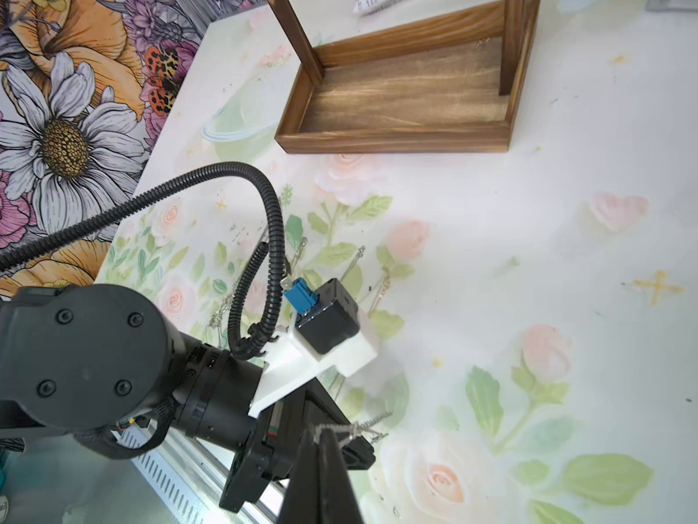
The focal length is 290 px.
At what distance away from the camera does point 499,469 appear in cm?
25.6

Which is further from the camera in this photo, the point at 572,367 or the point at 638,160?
the point at 638,160

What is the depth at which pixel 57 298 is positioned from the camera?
11.7cm

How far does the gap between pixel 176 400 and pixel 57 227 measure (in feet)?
2.167

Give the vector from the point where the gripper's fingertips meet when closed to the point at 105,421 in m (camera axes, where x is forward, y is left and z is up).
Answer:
(0.017, 0.092, -0.008)

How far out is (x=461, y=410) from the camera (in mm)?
279

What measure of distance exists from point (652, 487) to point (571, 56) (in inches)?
14.50

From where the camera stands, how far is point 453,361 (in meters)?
0.293

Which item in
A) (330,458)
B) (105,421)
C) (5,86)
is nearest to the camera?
(330,458)

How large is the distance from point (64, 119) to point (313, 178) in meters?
0.558

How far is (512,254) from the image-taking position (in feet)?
1.000

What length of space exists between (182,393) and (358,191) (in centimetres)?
29.9

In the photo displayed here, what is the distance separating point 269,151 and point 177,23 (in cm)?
52.5

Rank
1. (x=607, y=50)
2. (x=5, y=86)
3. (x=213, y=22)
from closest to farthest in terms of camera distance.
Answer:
(x=607, y=50)
(x=5, y=86)
(x=213, y=22)

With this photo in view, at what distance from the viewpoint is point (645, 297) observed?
260 mm

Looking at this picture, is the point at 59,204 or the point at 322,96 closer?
the point at 322,96

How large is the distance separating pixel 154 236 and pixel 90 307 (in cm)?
50.9

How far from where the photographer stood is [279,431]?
0.176 metres

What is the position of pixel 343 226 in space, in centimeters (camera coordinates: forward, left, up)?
(38.7, 1.1, 4.2)

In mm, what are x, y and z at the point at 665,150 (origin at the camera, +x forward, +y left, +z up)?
(288, -268, 88)

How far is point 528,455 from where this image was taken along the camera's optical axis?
25.3cm

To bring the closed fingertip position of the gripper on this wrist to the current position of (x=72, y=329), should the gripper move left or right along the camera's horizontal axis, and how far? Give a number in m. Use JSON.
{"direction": "left", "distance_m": 0.111}

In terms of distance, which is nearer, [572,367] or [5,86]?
[572,367]

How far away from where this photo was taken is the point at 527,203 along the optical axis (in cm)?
31.4

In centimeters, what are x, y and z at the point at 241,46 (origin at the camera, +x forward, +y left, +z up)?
(62.5, 23.7, 43.2)

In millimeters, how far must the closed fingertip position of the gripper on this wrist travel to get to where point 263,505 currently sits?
316

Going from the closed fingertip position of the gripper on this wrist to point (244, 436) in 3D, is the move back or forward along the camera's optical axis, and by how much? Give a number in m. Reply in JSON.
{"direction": "forward", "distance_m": 0.091}
